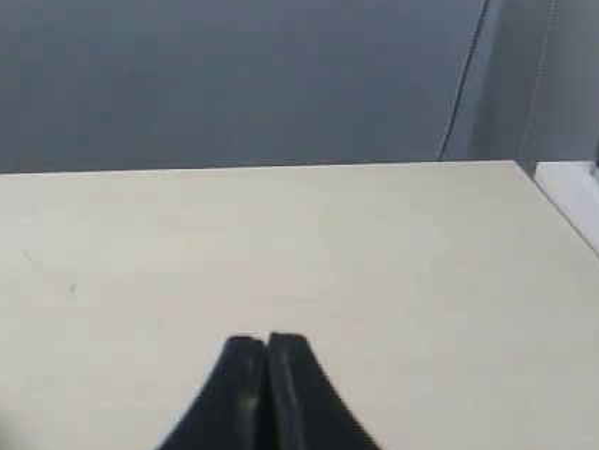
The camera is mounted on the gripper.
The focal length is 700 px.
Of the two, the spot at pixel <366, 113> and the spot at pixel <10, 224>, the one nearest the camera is the spot at pixel <10, 224>.
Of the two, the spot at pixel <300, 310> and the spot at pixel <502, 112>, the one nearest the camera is the spot at pixel <300, 310>.
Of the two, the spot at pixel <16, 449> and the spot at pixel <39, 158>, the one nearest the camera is the spot at pixel <16, 449>.
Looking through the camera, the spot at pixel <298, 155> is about 96.2 cm away.
